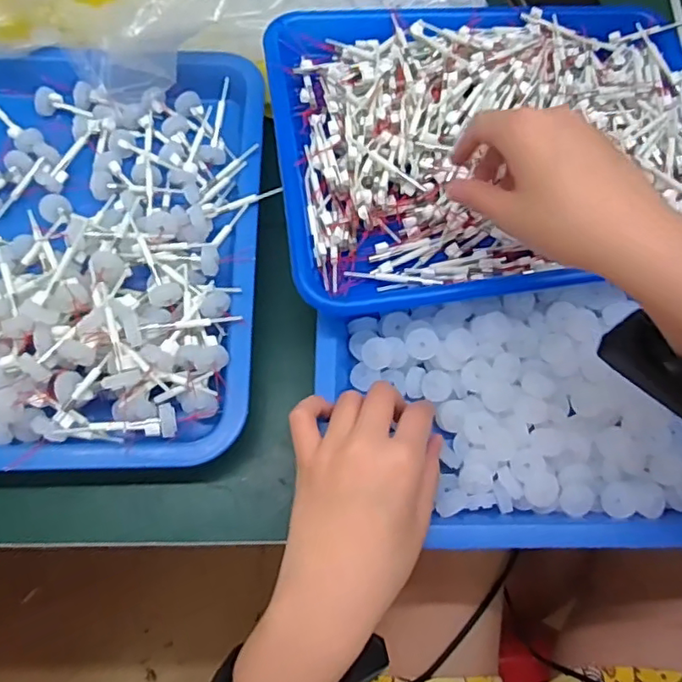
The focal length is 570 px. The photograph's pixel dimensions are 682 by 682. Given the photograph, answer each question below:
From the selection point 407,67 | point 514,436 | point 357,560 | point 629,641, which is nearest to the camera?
point 357,560

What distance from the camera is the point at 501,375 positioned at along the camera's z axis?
366mm

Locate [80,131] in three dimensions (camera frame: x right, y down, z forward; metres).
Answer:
(-0.200, -0.162, 0.458)

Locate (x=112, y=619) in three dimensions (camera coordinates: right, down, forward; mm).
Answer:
(-405, 499, 1049)

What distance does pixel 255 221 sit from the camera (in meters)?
0.408

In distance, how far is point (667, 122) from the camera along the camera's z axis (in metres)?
0.389

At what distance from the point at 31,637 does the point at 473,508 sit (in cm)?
99.6

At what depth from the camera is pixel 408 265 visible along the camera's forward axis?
0.378 meters

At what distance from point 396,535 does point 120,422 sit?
17.6 cm

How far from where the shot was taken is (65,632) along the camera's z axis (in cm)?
103.3

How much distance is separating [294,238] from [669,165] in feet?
0.886

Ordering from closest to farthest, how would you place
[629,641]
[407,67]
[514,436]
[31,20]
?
[514,436], [407,67], [31,20], [629,641]

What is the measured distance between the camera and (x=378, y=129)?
1.284ft

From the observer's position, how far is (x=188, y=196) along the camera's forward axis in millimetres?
437

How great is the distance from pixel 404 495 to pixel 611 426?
16.5 cm

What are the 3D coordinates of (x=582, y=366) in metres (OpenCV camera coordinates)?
(0.160, 0.017, 0.366)

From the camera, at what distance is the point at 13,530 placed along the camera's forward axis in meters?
0.371

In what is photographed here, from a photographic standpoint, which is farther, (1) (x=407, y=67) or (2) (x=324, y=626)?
(1) (x=407, y=67)

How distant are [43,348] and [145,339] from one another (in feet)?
0.209

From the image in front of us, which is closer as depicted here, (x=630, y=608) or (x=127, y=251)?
(x=127, y=251)

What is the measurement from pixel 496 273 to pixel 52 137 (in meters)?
0.355

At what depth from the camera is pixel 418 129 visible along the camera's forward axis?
389mm
